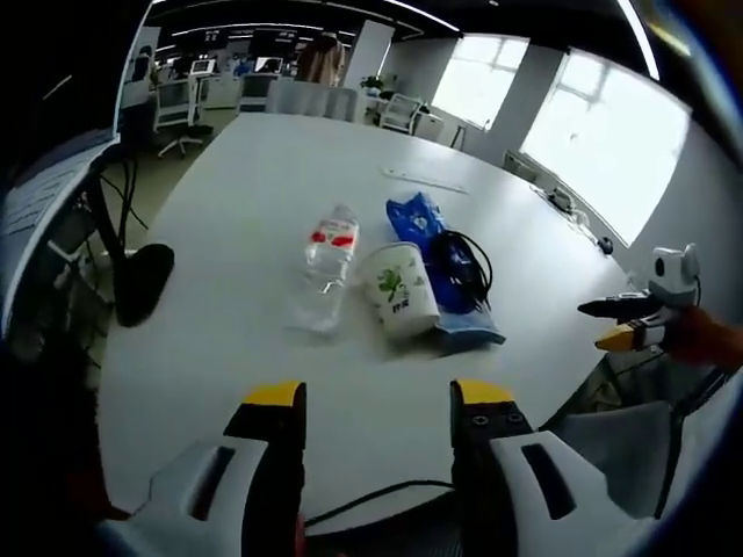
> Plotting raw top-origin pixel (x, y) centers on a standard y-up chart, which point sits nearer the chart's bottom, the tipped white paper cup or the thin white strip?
the thin white strip
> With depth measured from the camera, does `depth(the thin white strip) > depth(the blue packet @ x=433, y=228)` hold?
yes
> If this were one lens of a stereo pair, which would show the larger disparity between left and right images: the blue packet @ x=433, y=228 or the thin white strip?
the blue packet
